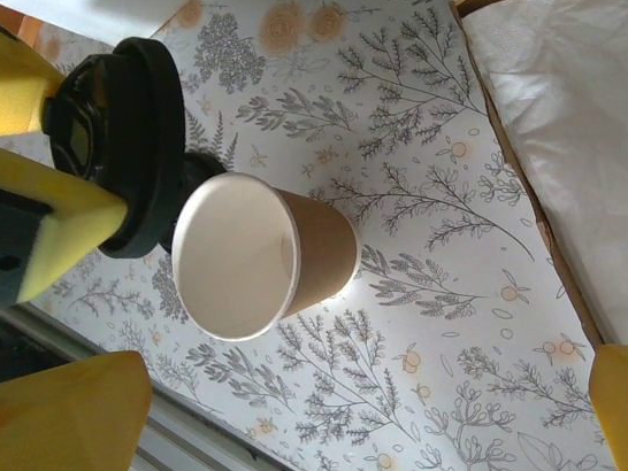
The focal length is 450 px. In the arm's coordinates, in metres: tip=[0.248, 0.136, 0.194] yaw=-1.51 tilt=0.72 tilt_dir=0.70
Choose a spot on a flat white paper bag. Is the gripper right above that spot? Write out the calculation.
Flat white paper bag: at (614, 120)
Going straight down, the gripper lands at: (516, 292)
Error right in the image ~ 0.055 m
Error up in the image ~ 0.083 m
Image right, in the arm's axes = (cos(yaw), sin(yaw)) = (cos(-1.51), sin(-1.51)) = (0.061, -0.998)
Image up, in the arm's axes = (-sin(yaw), cos(yaw)) = (0.998, 0.061)
Move = error right * image right + error up * image up = 0.055 * (0.061, -0.998) + 0.083 * (0.998, 0.061) = (0.086, -0.050) m
Goal = tip + move = (0.248, 0.136) + (0.086, -0.050) = (0.334, 0.086) m
Length of the move = sqrt(0.086**2 + (-0.050)**2) = 0.099 m
Lined up (within 0.02 m)? 0.099 >= 0.02, so no
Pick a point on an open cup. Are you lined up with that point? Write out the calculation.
Open cup: at (263, 257)
Going straight down, the gripper lands at: (516, 292)
Error right in the image ~ -0.154 m
Error up in the image ~ 0.021 m
Image right, in the arm's axes = (cos(yaw), sin(yaw)) = (cos(-1.51), sin(-1.51)) = (0.061, -0.998)
Image up, in the arm's axes = (-sin(yaw), cos(yaw)) = (0.998, 0.061)
Move = error right * image right + error up * image up = -0.154 * (0.061, -0.998) + 0.021 * (0.998, 0.061) = (0.012, 0.155) m
Goal = tip + move = (0.248, 0.136) + (0.012, 0.155) = (0.260, 0.291) m
Length of the move = sqrt(0.012**2 + 0.155**2) = 0.155 m
Lined up (within 0.02 m)? 0.155 >= 0.02, so no
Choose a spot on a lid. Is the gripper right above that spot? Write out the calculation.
Lid: at (120, 143)
Going straight down, the gripper lands at: (516, 292)
Error right in the image ~ -0.095 m
Error up in the image ~ 0.062 m
Image right, in the arm's axes = (cos(yaw), sin(yaw)) = (cos(-1.51), sin(-1.51)) = (0.061, -0.998)
Image up, in the arm's axes = (-sin(yaw), cos(yaw)) = (0.998, 0.061)
Move = error right * image right + error up * image up = -0.095 * (0.061, -0.998) + 0.062 * (0.998, 0.061) = (0.056, 0.099) m
Goal = tip + move = (0.248, 0.136) + (0.056, 0.099) = (0.304, 0.235) m
Length of the move = sqrt(0.056**2 + 0.099**2) = 0.114 m
Lined up (within 0.02 m)? 0.114 >= 0.02, so no
